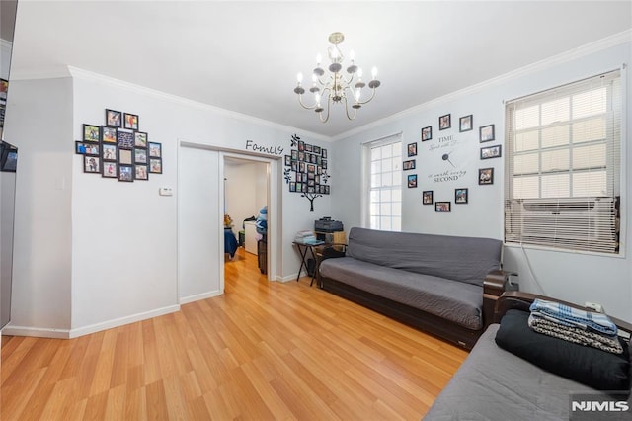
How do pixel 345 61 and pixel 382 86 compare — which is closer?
pixel 345 61

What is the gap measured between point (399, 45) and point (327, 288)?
299cm

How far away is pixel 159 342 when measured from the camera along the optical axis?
219cm

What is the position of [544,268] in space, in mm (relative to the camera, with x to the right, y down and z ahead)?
(2178, 550, 2230)

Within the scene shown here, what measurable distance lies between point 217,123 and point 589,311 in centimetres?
390

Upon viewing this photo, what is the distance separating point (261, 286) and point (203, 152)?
215cm

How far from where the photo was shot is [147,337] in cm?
227

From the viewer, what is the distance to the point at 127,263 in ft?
8.38

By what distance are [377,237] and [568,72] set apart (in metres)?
2.50

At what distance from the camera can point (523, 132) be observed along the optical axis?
2.37 m

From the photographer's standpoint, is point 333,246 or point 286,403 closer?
point 286,403

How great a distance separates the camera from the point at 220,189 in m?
3.39

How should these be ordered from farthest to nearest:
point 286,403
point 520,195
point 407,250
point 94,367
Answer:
point 407,250 → point 520,195 → point 94,367 → point 286,403

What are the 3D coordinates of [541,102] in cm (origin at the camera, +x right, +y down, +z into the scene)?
(219, -105, 227)

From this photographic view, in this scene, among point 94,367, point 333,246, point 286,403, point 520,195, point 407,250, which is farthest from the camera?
point 333,246

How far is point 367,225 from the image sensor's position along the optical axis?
156 inches

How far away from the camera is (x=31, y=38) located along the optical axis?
73.3 inches

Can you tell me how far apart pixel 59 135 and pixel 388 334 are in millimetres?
3749

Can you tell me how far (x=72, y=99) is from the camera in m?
2.27

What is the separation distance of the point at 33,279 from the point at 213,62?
270 centimetres

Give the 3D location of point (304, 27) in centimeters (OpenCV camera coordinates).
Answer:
(-9, -138, 176)

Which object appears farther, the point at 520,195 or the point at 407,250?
the point at 407,250

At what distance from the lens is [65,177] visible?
227 centimetres
